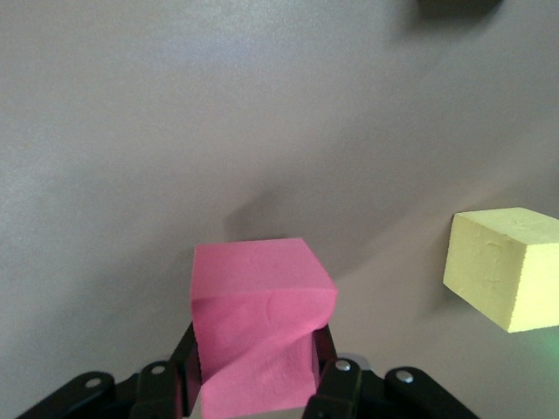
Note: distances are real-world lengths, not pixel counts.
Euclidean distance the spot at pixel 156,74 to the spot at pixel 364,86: 0.118 m.
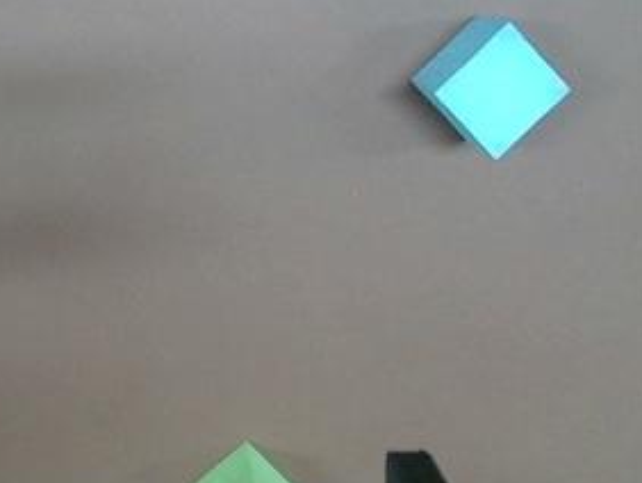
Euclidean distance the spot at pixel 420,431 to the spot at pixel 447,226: 0.157 m.
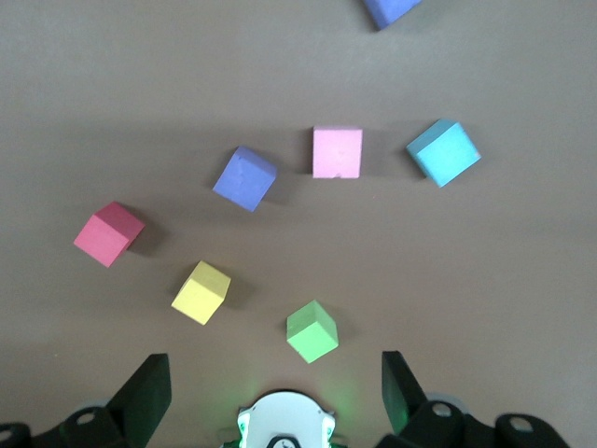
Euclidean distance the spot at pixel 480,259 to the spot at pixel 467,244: 0.036 m.
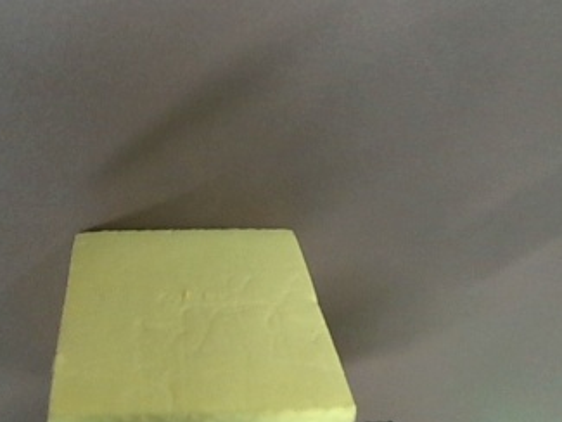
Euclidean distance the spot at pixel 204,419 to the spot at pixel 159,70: 0.076 m.
